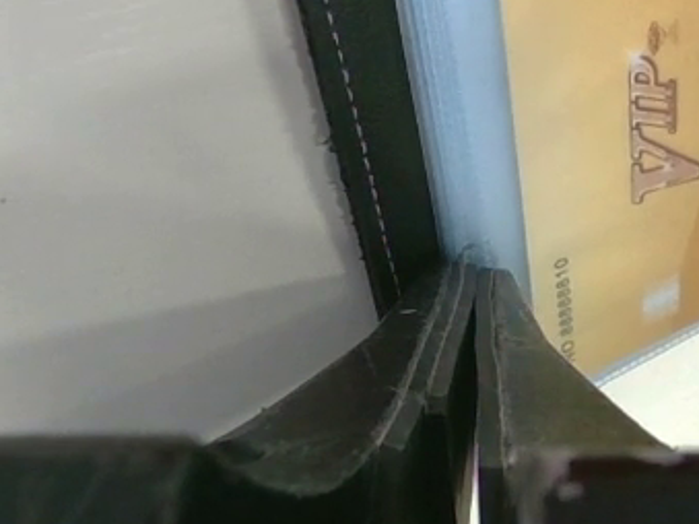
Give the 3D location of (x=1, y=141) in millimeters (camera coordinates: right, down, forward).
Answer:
(-40, -15, 113)

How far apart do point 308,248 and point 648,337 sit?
7.2 centimetres

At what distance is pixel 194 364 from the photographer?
0.141 meters

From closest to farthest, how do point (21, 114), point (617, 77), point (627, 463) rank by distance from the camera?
point (627, 463) → point (21, 114) → point (617, 77)

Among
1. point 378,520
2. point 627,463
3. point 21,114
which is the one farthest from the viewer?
point 21,114

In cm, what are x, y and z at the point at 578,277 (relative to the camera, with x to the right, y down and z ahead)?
(4.0, 0.3, 15.4)

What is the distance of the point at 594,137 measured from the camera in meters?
0.140

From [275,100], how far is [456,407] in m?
0.057

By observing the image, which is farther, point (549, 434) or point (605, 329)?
point (605, 329)

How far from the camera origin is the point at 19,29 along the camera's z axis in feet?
0.353

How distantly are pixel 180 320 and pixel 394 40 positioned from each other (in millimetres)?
51

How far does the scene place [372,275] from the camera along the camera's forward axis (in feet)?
0.474

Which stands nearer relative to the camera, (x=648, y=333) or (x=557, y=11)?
(x=557, y=11)

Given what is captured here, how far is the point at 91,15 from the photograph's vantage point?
0.110 meters

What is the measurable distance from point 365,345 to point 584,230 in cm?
6.1

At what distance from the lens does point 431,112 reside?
13.0 cm

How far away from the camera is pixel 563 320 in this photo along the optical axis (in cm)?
15.9

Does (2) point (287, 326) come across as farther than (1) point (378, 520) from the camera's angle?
Yes

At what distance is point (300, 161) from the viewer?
0.132 metres

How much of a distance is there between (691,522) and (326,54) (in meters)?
0.100

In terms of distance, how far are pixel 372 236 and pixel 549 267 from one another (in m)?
0.033

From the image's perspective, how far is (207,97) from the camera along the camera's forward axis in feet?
0.397

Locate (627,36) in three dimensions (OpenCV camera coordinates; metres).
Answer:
(0.044, -0.035, 0.134)
